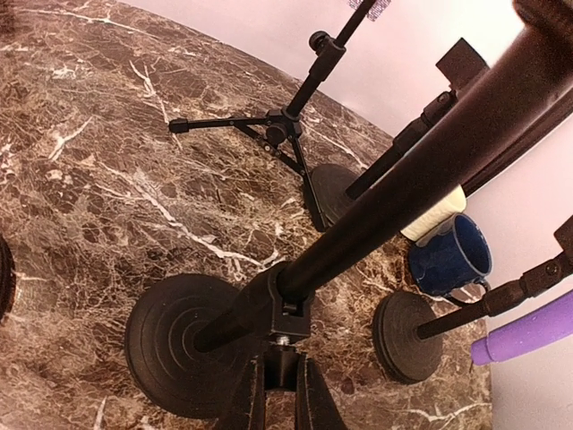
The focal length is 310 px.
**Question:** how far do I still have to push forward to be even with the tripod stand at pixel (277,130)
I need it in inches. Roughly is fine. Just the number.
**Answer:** 10

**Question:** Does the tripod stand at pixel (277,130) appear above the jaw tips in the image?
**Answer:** yes

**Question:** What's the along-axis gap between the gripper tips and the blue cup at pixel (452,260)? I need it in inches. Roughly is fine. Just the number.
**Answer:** 8

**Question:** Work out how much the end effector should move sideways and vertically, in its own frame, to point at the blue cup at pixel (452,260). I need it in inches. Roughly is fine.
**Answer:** 8 right and 4 down

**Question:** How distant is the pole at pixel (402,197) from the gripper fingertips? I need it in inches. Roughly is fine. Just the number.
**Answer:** 3

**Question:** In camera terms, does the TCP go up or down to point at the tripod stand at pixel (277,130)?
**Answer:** up

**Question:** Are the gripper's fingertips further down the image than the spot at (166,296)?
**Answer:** yes

